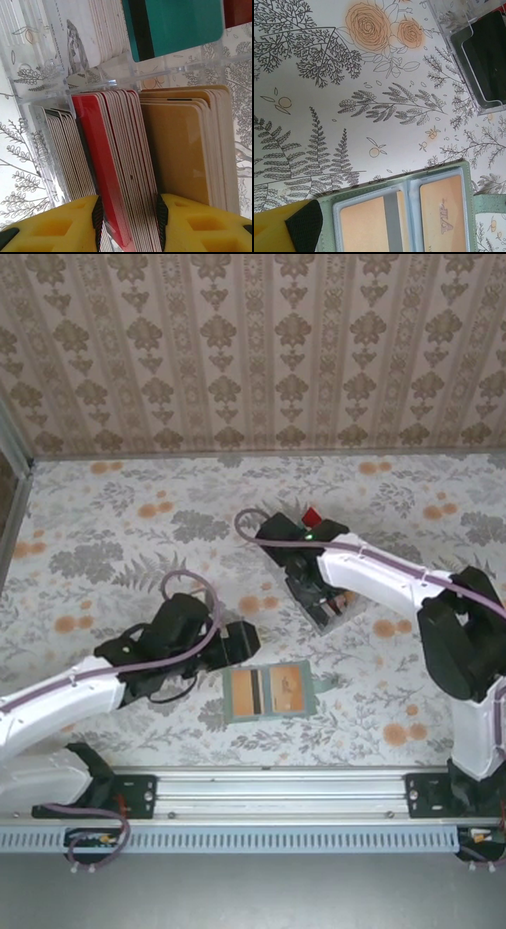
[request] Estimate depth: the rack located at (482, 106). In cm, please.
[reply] 24.5
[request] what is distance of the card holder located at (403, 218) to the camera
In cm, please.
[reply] 17.7
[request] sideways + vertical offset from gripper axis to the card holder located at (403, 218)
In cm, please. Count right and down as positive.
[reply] (-0.8, +7.1)
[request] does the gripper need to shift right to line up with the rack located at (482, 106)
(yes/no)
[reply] yes
